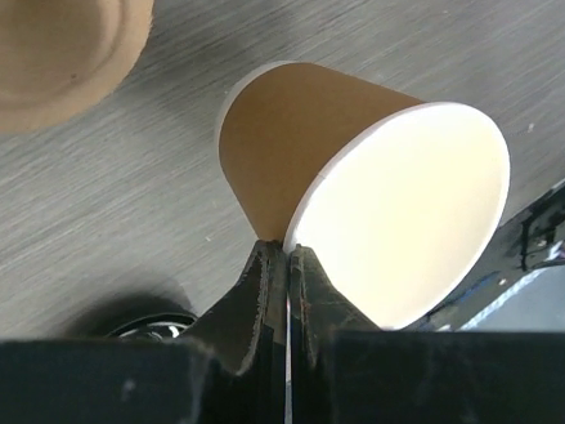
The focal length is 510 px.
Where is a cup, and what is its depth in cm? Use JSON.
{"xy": [326, 156], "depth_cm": 13.7}
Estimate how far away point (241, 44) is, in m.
0.239
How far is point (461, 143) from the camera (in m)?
0.163
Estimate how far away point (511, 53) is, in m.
0.354
